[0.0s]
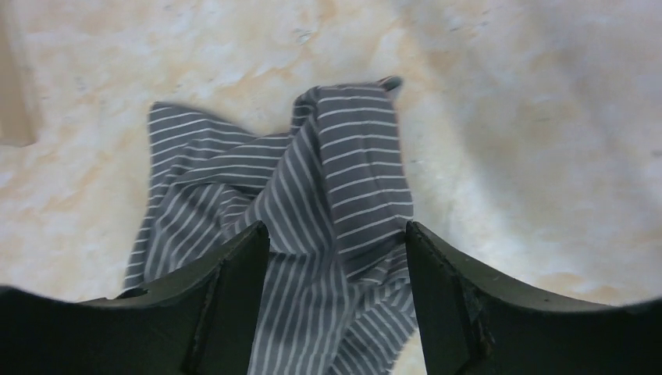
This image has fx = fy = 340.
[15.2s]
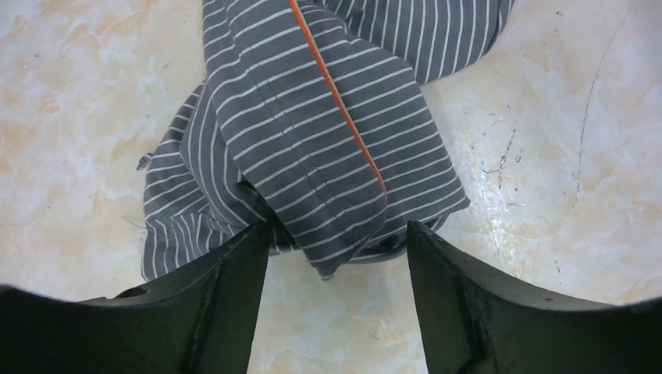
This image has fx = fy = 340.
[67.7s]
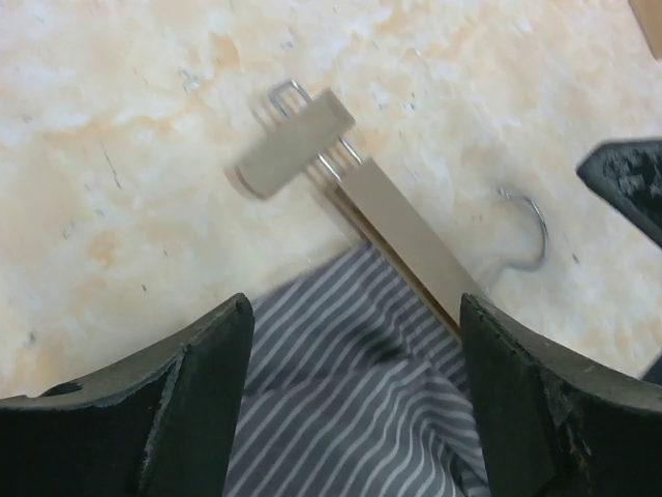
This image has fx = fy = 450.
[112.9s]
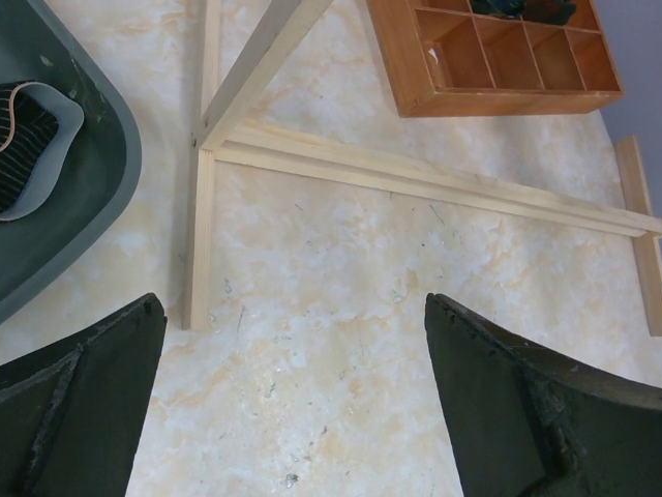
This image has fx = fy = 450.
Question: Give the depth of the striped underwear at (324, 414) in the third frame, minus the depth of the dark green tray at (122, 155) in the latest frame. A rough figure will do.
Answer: -8 cm

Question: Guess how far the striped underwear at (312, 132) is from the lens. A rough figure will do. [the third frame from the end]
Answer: 13 cm

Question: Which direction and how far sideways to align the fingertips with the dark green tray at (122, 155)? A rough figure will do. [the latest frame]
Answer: 10 cm left

